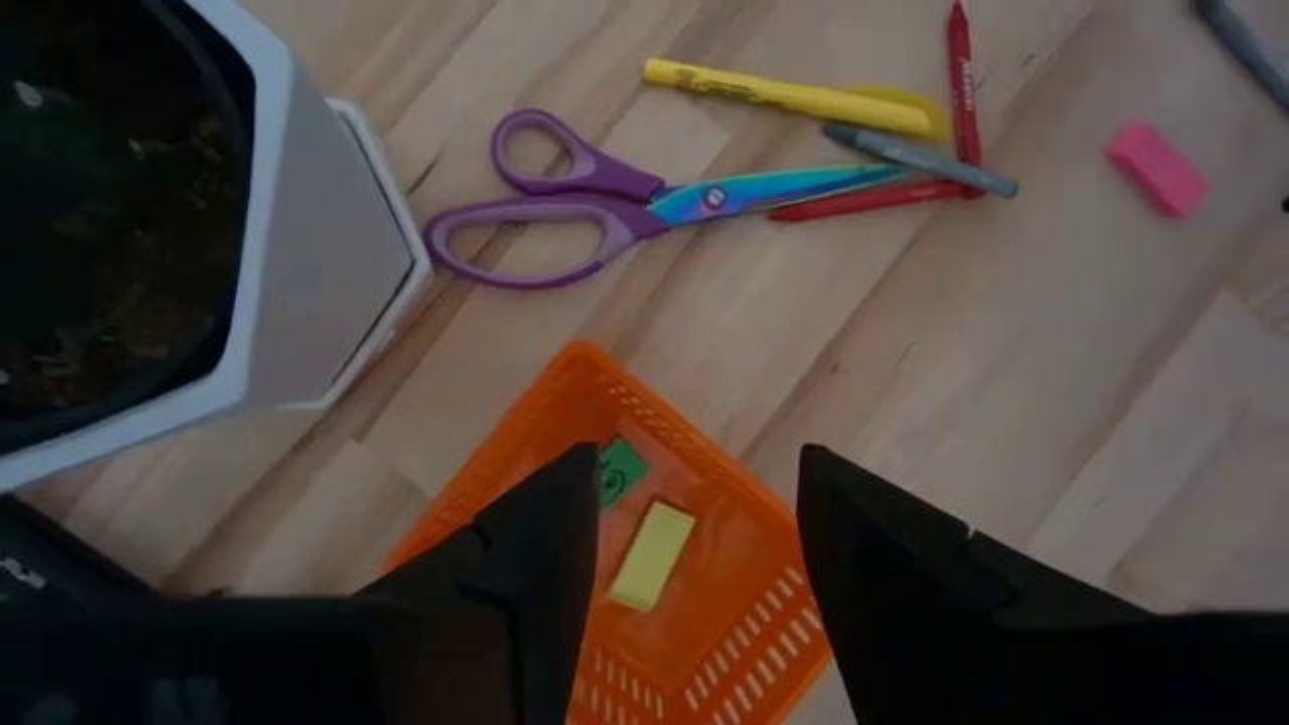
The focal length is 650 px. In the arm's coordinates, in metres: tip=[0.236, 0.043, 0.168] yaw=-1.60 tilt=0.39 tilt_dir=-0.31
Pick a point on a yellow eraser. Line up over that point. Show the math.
Yellow eraser: pixel (653, 554)
Spot straight below the gripper: (629, 422)
Gap right in the picture ≈ 0.012 m
Gap up in the picture ≈ -0.058 m
Picture right, in the arm's axes = (cos(yaw), sin(yaw)) = (cos(-1.60), sin(-1.60)) = (-0.029, -1.000)
Picture up, in the arm's axes = (-sin(yaw), cos(yaw)) = (1.000, -0.029)
Move = gap right × picture right + gap up × picture up = 0.012 × (-0.029, -1.000) + (-0.058) × (1.000, -0.029) = (-0.058, -0.010) m
Target = tip + move = (0.236, 0.043) + (-0.058, -0.010) = (0.178, 0.033) m
Length of the move = √((-0.058)² + (-0.010)²) = 0.059 m
Lined up before the move (within 0.02 m)? 0.059 ≥ 0.02, so no
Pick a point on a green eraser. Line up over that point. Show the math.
Green eraser: pixel (617, 474)
Spot straight below the gripper: (629, 422)
Gap right in the picture ≈ -0.004 m
Gap up in the picture ≈ -0.022 m
Picture right, in the arm's axes = (cos(yaw), sin(yaw)) = (cos(-1.60), sin(-1.60)) = (-0.029, -1.000)
Picture up, in the arm's axes = (-sin(yaw), cos(yaw)) = (1.000, -0.029)
Move = gap right × picture right + gap up × picture up = -0.004 × (-0.029, -1.000) + (-0.022) × (1.000, -0.029) = (-0.022, 0.005) m
Target = tip + move = (0.236, 0.043) + (-0.022, 0.005) = (0.214, 0.048) m
Length of the move = √((-0.022)² + 0.005²) = 0.023 m
Lined up before the move (within 0.02 m)? 0.023 ≥ 0.02, so no
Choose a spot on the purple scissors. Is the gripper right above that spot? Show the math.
Purple scissors: pixel (585, 192)
Spot straight below the gripper: (629, 422)
Gap right in the picture ≈ -0.019 m
Gap up in the picture ≈ 0.097 m
Picture right, in the arm's axes = (cos(yaw), sin(yaw)) = (cos(-1.60), sin(-1.60)) = (-0.029, -1.000)
Picture up, in the arm's axes = (-sin(yaw), cos(yaw)) = (1.000, -0.029)
Move = gap right × picture right + gap up × picture up = -0.019 × (-0.029, -1.000) + 0.097 × (1.000, -0.029) = (0.098, 0.016) m
Target = tip + move = (0.236, 0.043) + (0.098, 0.016) = (0.334, 0.059) m
Length of the move = √(0.098² + 0.016²) = 0.099 m
Lined up (within 0.02 m)? 0.099 ≥ 0.02, so no
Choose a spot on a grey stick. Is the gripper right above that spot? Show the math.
Grey stick: pixel (917, 156)
Spot straight below the gripper: (629, 422)
Gap right in the picture ≈ 0.127 m
Gap up in the picture ≈ 0.117 m
Picture right, in the arm's axes = (cos(yaw), sin(yaw)) = (cos(-1.60), sin(-1.60)) = (-0.029, -1.000)
Picture up, in the arm's axes = (-sin(yaw), cos(yaw)) = (1.000, -0.029)
Move = gap right × picture right + gap up × picture up = 0.127 × (-0.029, -1.000) + 0.117 × (1.000, -0.029) = (0.113, -0.130) m
Target = tip + move = (0.236, 0.043) + (0.113, -0.130) = (0.349, -0.087) m
Length of the move = √(0.113² + (-0.130)²) = 0.172 m
Lined up (within 0.02 m)? 0.172 ≥ 0.02, so no
